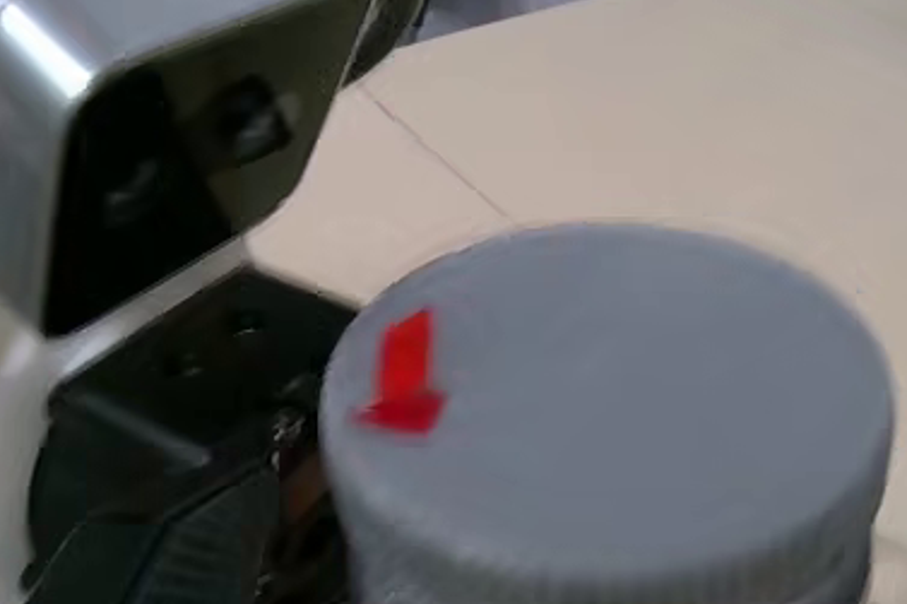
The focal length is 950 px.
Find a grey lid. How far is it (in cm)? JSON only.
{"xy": [653, 458], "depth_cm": 7.8}
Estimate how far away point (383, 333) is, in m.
0.102
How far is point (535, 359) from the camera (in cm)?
8.6
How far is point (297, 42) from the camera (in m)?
0.094
